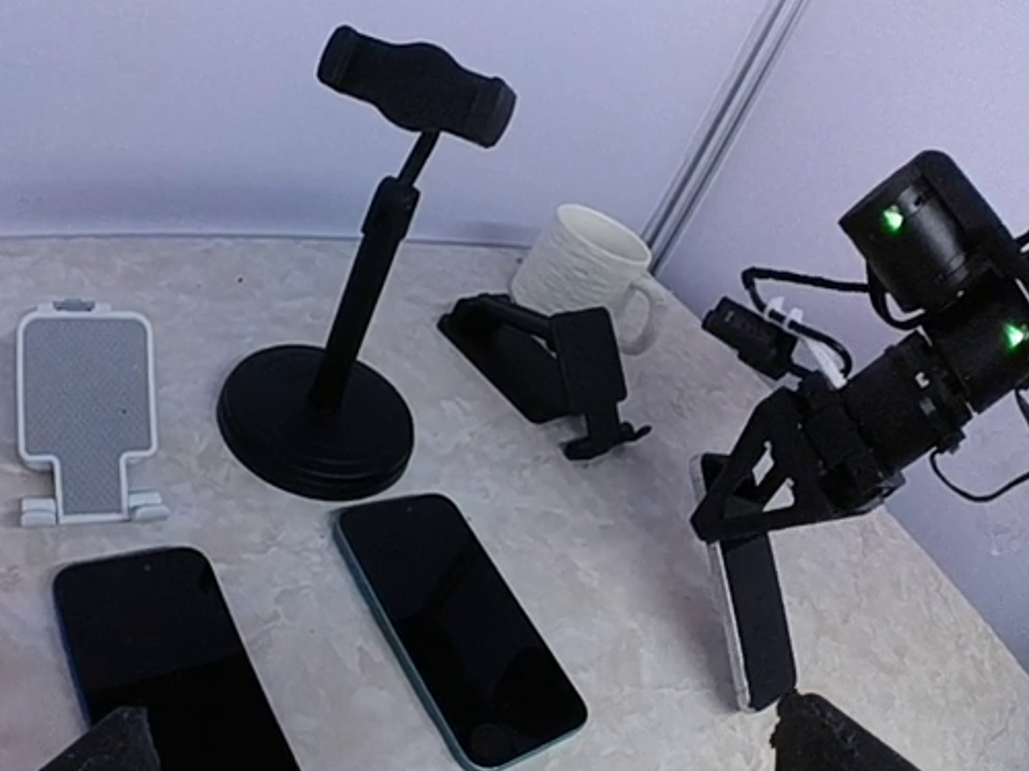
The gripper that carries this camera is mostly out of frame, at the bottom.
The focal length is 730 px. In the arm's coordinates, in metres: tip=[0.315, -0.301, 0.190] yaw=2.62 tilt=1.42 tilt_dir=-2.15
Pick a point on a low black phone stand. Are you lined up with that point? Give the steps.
Low black phone stand: at (572, 359)
Where the gripper would land if lowered vertically: below the picture
Error right in the picture ≈ 0.128 m
Error up in the picture ≈ 0.345 m
Picture right, in the arm's axes = (cos(yaw), sin(yaw)) = (cos(2.62), sin(2.62)) = (-0.867, 0.498)
Picture up, in the arm's axes = (-sin(yaw), cos(yaw)) = (-0.498, -0.867)
Move = error right × picture right + error up × picture up = 0.128 × (-0.867, 0.498) + 0.345 × (-0.498, -0.867) = (-0.283, -0.235) m
Target = tip + move = (0.315, -0.301) + (-0.283, -0.235) = (0.032, -0.536) m
Length of the move = √((-0.283)² + (-0.235)²) = 0.368 m
Lined up (within 0.02 m)? 0.368 ≥ 0.02, so no
